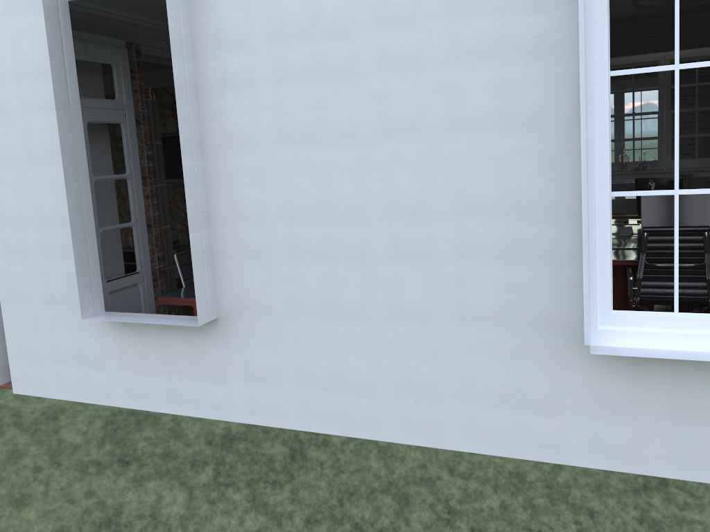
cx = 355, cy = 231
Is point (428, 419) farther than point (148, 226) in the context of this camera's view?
No

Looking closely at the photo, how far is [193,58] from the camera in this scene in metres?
3.72

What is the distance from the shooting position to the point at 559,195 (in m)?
3.03

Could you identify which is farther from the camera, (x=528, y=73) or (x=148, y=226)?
(x=148, y=226)

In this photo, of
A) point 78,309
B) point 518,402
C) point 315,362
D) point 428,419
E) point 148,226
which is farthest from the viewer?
point 148,226

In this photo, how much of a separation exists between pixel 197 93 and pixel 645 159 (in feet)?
21.4

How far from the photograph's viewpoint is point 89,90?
5515 mm

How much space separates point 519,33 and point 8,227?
12.5ft

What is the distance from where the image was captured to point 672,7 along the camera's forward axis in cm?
650

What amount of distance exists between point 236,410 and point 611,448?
7.35 feet

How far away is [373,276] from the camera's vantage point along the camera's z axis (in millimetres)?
3471

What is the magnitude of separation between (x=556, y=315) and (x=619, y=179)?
5.71 metres

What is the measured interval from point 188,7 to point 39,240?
6.72 ft

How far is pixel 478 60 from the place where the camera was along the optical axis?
308 centimetres

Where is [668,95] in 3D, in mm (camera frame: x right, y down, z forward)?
(4035, -1757, 7895)

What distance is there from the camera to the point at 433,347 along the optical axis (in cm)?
340

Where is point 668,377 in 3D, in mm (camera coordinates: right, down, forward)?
(1511, 701, 2956)

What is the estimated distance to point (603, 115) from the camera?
2793 millimetres

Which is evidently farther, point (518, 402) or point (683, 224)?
point (683, 224)

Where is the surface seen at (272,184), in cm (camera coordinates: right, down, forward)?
(-49, -28, 364)

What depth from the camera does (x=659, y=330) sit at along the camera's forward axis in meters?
2.83

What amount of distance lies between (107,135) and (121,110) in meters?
0.44

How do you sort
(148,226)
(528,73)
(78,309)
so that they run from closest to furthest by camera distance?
1. (528,73)
2. (78,309)
3. (148,226)
